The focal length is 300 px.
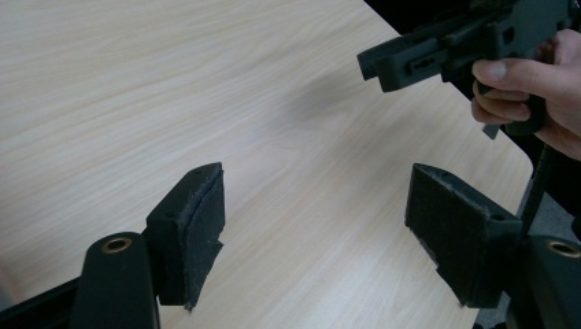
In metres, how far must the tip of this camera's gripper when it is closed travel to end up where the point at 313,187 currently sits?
0.173

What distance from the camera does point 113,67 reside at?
0.270 meters

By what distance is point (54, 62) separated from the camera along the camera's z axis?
0.829ft

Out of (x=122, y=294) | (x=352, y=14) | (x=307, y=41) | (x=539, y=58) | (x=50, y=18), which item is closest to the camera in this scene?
(x=122, y=294)

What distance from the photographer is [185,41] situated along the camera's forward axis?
0.315m

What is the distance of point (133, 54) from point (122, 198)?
14.9 centimetres

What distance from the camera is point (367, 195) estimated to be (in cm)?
30.3

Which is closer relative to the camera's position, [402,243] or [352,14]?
[402,243]

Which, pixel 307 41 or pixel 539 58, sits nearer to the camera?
pixel 539 58

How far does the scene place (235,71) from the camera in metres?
0.319

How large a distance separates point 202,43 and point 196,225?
0.299 m

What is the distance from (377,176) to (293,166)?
97 mm

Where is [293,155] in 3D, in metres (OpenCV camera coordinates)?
(0.005, -0.008, 0.294)

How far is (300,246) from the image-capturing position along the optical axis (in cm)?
25.2

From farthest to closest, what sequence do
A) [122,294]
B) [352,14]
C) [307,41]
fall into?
[352,14] → [307,41] → [122,294]

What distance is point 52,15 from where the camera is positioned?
27.4 centimetres

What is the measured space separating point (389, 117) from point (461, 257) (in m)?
0.320

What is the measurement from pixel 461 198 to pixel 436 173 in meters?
0.014

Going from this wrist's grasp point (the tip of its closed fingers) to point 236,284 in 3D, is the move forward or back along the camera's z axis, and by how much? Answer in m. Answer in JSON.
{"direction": "forward", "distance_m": 0.107}

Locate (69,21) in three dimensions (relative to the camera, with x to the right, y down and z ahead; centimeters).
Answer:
(-20.7, -13.4, 27.7)

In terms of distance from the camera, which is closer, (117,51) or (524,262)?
(524,262)

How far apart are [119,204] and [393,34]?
456 millimetres

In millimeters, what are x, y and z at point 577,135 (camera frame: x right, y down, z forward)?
(216, -22, 221)

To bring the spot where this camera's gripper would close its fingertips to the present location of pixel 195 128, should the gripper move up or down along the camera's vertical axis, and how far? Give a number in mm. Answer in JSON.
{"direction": "up", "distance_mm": 39}

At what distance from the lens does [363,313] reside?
0.797 feet

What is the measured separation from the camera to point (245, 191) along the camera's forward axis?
25.8 cm

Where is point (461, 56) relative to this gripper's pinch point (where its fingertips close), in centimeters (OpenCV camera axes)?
(9.8, -7.5, 7.4)
